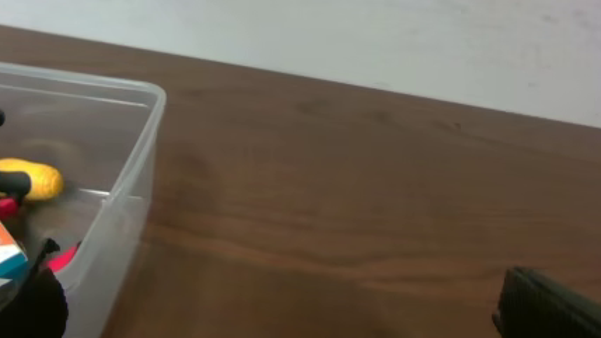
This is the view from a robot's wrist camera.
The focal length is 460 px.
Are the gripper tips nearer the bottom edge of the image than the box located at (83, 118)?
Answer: Yes.
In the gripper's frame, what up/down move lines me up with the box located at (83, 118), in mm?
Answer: You'd move 54 mm down.
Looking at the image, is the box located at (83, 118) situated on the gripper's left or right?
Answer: left
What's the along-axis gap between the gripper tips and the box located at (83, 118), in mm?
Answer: Estimated 236 mm.
